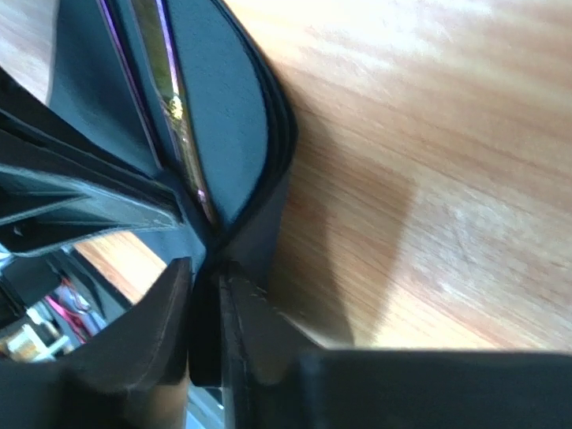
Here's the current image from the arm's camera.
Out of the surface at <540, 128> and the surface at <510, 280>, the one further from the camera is the surface at <510, 280>.
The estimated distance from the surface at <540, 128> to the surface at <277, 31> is 0.061m.
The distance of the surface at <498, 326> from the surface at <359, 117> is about 0.061m.
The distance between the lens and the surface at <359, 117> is 0.122m.
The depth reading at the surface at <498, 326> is 0.133m.
